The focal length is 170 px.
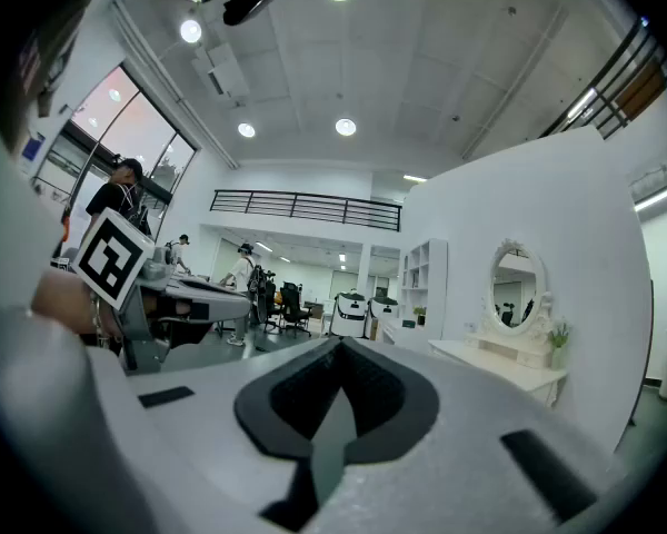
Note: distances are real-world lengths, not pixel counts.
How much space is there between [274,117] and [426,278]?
5.860 metres

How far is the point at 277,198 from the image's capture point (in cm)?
480.1

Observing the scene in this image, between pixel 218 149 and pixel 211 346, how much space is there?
20.322 ft

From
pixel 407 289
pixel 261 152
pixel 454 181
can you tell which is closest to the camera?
pixel 454 181

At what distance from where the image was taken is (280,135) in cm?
445.7

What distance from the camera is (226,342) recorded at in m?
2.234

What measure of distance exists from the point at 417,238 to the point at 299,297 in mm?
2671

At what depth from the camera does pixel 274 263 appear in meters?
6.896

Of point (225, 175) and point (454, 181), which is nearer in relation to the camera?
point (454, 181)

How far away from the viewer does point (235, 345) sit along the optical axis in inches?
86.47

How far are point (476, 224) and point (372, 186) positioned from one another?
447.2 centimetres

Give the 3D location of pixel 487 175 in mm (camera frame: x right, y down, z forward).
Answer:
(1537, -891, 1135)

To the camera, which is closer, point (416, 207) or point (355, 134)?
point (416, 207)

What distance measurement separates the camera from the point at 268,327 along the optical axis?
3649mm

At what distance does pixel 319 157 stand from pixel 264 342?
17.667 feet

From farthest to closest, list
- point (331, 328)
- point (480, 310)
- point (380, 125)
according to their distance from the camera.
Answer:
1. point (380, 125)
2. point (331, 328)
3. point (480, 310)

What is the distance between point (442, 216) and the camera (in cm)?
209.5

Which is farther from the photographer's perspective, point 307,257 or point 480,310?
point 307,257

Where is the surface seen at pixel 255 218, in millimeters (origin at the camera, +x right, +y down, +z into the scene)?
(-2436, -1467, 4758)

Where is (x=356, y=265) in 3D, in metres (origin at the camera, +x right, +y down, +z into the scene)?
(0.867, -0.061, 6.279)

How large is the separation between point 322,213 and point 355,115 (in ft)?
9.957

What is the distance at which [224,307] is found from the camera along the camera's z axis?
0.534 feet

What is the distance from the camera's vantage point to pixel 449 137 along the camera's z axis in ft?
12.054
